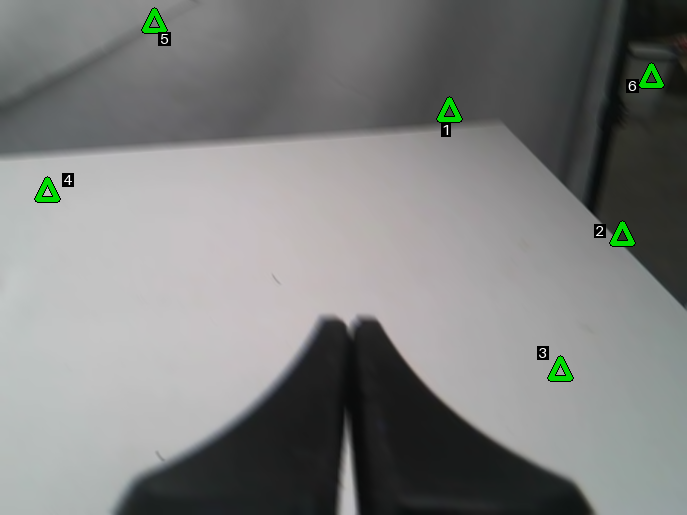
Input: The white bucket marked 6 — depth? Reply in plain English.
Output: Roughly 258 centimeters from the viewpoint.
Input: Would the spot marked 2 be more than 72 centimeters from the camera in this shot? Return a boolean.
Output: True
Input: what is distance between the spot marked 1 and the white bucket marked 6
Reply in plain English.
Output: Somewhere around 219 centimeters.
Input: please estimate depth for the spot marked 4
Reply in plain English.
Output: Looks like 56 centimeters.
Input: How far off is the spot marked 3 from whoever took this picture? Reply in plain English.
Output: Around 35 centimeters.
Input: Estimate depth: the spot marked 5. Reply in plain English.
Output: The spot marked 5 sits about 81 centimeters away.
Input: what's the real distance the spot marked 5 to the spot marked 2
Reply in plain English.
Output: Approximately 160 centimeters.
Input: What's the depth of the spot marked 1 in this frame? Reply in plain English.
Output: Somewhere near 92 centimeters.
